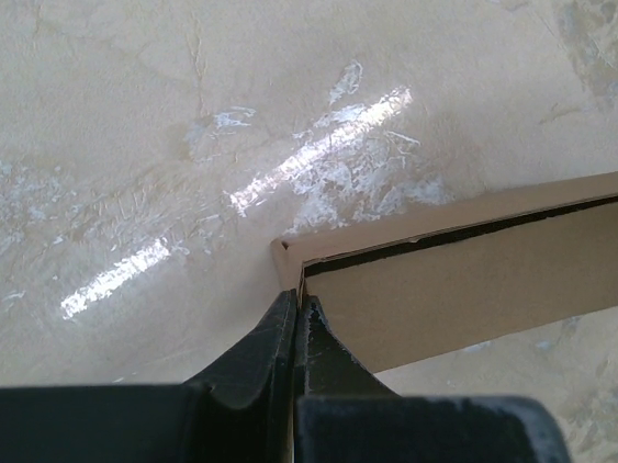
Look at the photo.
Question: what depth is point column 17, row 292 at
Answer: 244 mm

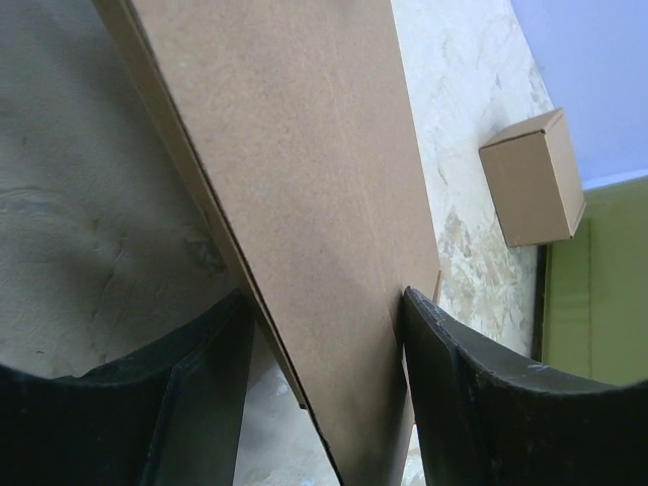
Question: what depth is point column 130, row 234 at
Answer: 145 mm

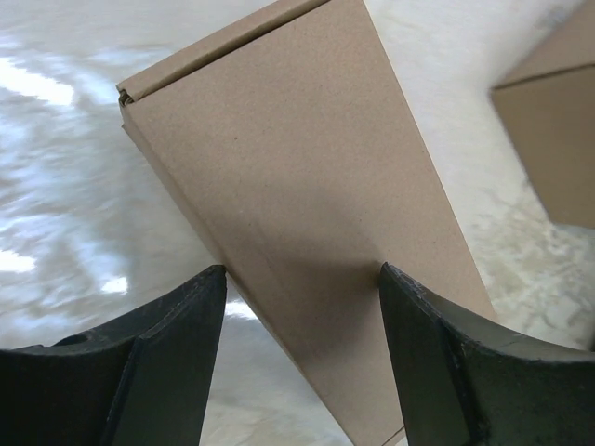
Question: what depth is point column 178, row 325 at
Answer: 94 mm

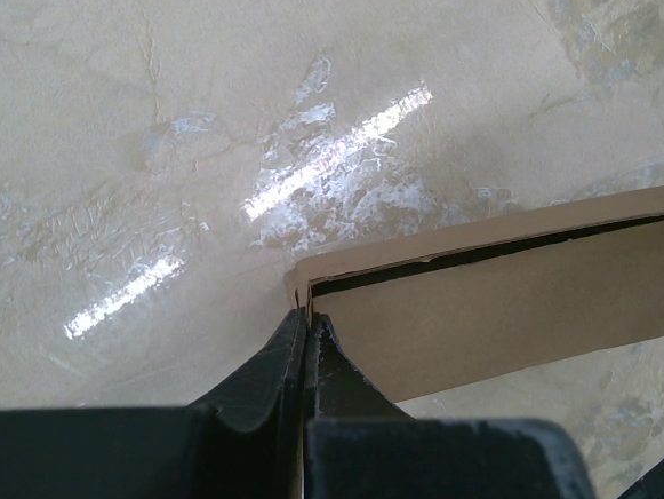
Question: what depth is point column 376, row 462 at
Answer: 31 mm

